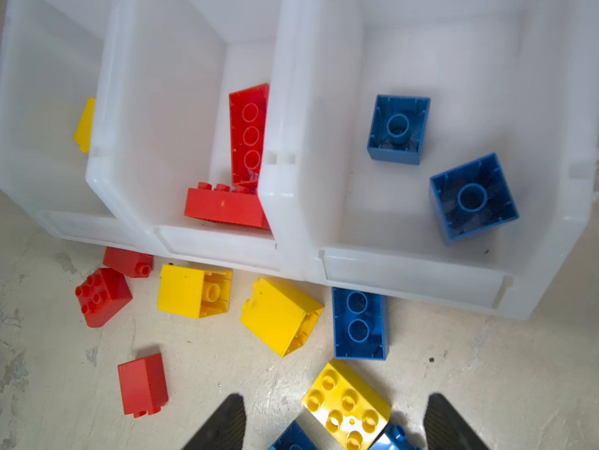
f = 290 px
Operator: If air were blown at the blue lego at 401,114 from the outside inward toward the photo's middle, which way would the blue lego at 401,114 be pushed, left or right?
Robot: left
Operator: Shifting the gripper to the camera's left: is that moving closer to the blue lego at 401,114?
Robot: no
